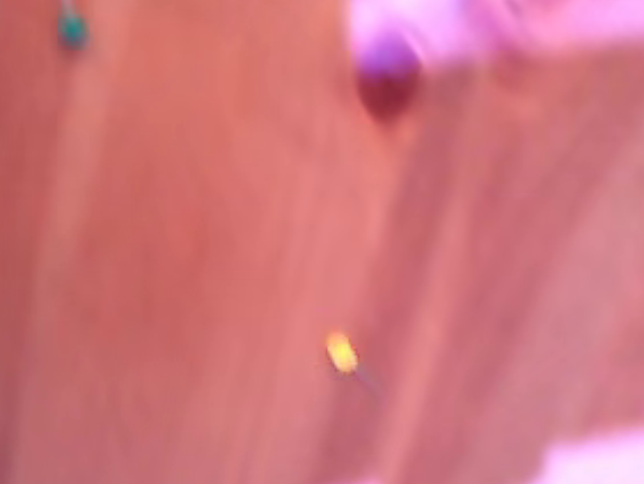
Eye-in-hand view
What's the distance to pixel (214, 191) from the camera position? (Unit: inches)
About 6.4 inches.
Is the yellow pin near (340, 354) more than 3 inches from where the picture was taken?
Yep.
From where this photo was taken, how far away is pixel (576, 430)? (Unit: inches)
About 7.3 inches.
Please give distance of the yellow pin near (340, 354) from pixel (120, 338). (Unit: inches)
About 1.4 inches.
